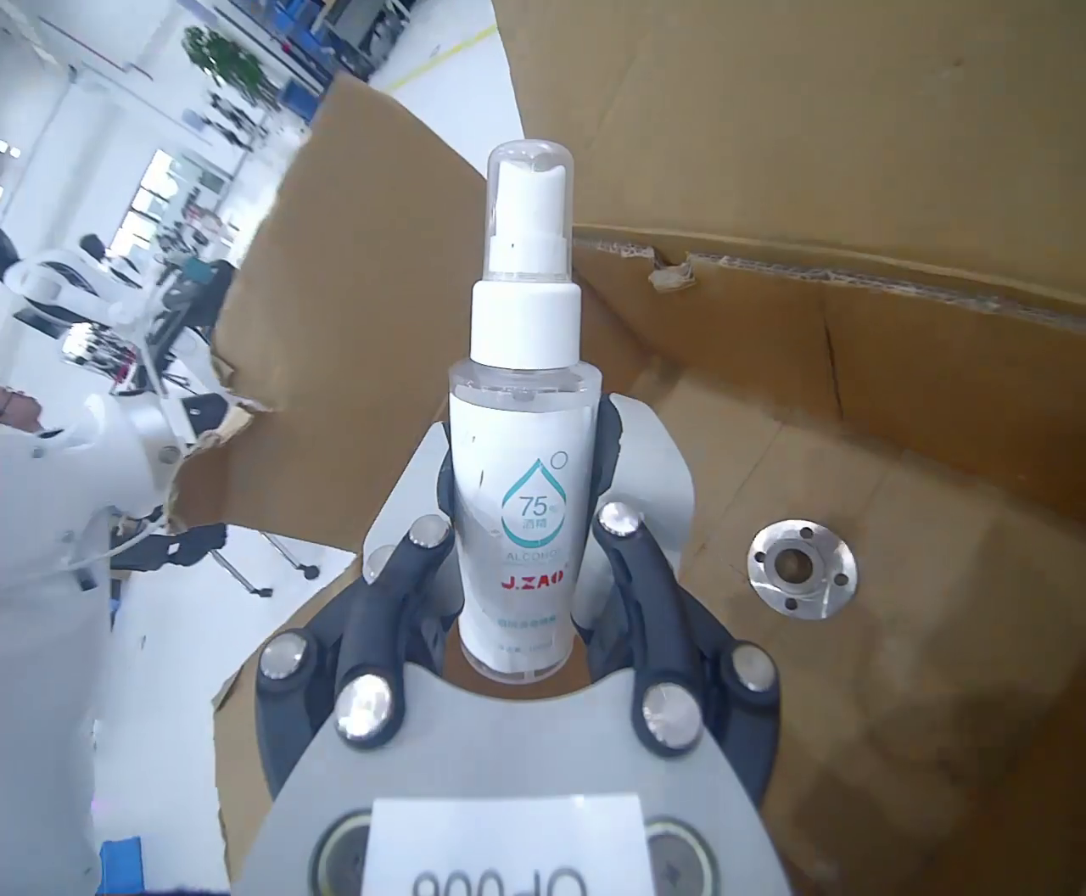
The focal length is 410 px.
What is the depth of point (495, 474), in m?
0.102
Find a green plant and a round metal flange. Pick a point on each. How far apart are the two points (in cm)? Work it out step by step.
Green plant: at (226, 64), depth: about 393.5 cm
Round metal flange: at (802, 569), depth: about 22.8 cm
Offset across the image: about 518.5 cm
Depth offset = 393.5 - 22.8 = 370.7 cm
Distance = sqrt(offset across the image^2 + depth offset^2) = sqrt(518.5^2 + 370.7^2) = 637.4 cm
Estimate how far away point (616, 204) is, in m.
0.182
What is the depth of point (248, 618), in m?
2.146
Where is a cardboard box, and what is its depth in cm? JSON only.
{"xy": [849, 356], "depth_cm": 16.4}
